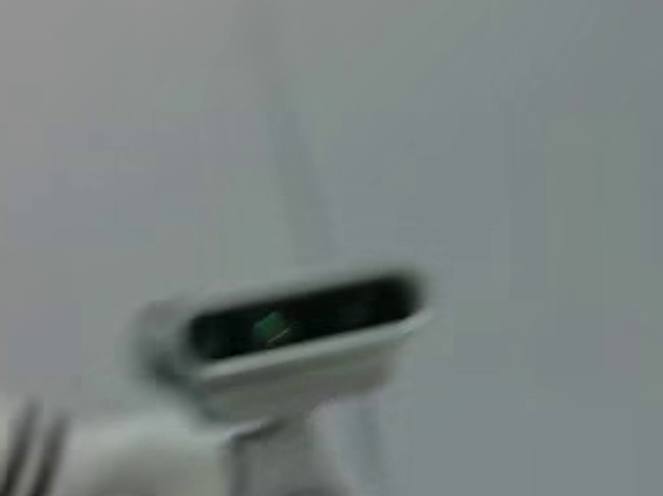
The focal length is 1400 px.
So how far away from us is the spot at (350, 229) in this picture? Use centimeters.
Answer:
The spot at (350, 229) sits about 83.7 cm away.
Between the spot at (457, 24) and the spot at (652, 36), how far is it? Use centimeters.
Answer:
Just about 12.2 cm.
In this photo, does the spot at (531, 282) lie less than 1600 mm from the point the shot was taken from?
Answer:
yes
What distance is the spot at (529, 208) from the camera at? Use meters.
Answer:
Approximately 0.846 m.
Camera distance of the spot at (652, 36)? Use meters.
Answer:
Maybe 0.856 m.
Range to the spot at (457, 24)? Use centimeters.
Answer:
84.7 cm or so.
